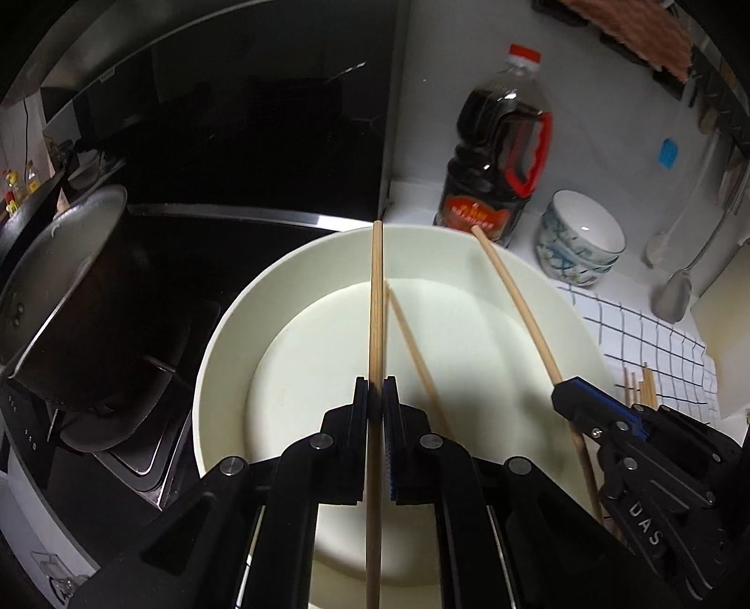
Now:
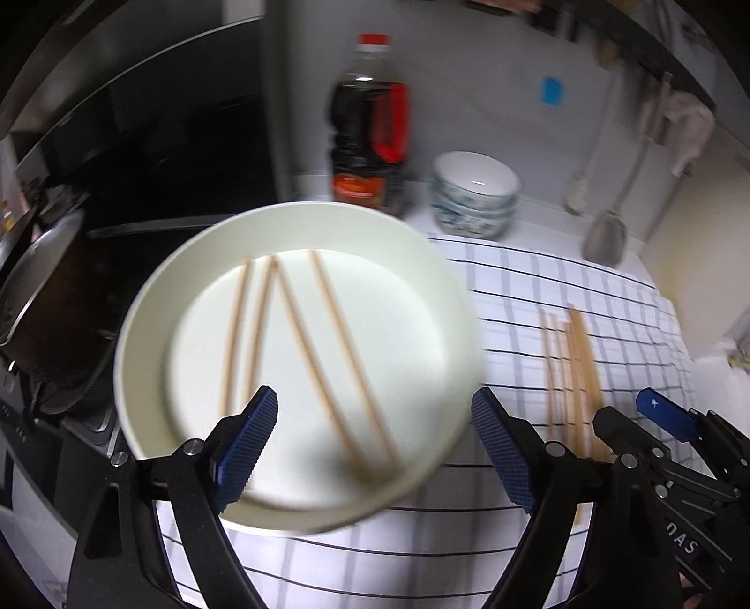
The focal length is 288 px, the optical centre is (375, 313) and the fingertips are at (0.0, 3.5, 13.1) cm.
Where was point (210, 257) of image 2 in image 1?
[309, 275]
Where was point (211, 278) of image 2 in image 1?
[304, 301]
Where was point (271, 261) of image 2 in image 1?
[381, 289]
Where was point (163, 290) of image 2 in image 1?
[251, 312]
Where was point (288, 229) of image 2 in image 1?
[408, 255]
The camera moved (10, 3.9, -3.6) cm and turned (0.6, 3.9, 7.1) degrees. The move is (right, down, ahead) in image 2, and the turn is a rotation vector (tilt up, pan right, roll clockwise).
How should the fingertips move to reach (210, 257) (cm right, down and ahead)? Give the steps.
Match in image 1: (309, 275)
Lens distortion: too large to triangulate
Estimated depth ≈ 26.5 cm
Right of the camera ≈ -17.4 cm
Down from the camera ≈ -6.0 cm
Offset = (right, down, depth) - fingertips = (-17.4, -6.0, 26.5) - (0.0, 3.5, 13.1) = (-17.4, -9.5, 13.4) cm
Would closing now pinch that exact spot? no
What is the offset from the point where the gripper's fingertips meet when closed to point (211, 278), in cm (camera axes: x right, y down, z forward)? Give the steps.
Match in image 1: (304, 301)
Lens distortion: too large to triangulate
Estimated depth ≈ 27.6 cm
Right of the camera ≈ -17.9 cm
Down from the camera ≈ -3.8 cm
Offset = (right, down, depth) - fingertips = (-17.9, -3.8, 27.6) - (0.0, 3.5, 13.1) = (-17.9, -7.3, 14.5) cm
Would closing now pinch that exact spot? no
